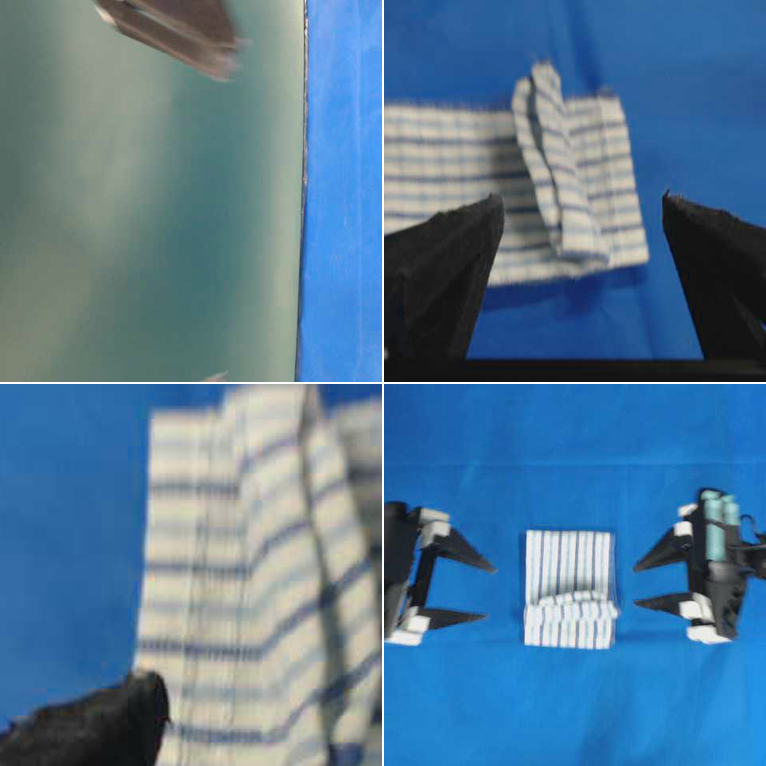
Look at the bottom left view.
Looking at this photo, what's the depth of point [337, 628]? Use centimeters. Roughly is fine. Spell it out.
=> Thirty-four centimetres
Checking: how far is point [21, 575] from point [192, 468]? Use centimeters. Roughly is fine. Spell it out.
=> Seven centimetres
How far off is point [21, 575] from whoever took this picture? Use centimeters. Roughly is fine. Spell it out.
=> Thirty-seven centimetres
Say how far point [78, 590] is from point [182, 682]. Use centimeters. Roughly is fine. Spell it out.
=> Five centimetres
Tell me the distance from the camera to point [192, 468]. Use centimeters. Roughly is fine. Spell it out.
=> Thirty-six centimetres
What distance is there between point [24, 682] and point [269, 593]? Use centimeters. Roughly is fine. Spell it out.
=> Eight centimetres
i need the depth for point [78, 590]
Use centimeters. Roughly is fine. Spell it out.
=> Thirty-seven centimetres
